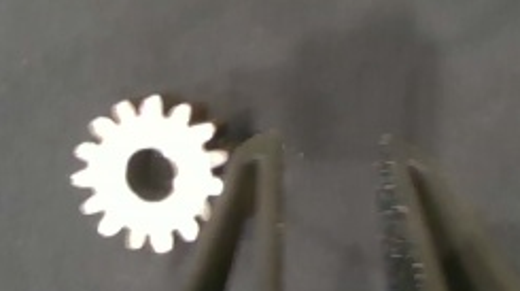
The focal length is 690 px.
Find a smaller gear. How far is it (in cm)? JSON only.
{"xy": [149, 134], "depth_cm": 19.5}
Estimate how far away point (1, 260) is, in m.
0.223
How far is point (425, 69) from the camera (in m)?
0.205
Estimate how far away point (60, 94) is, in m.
0.212
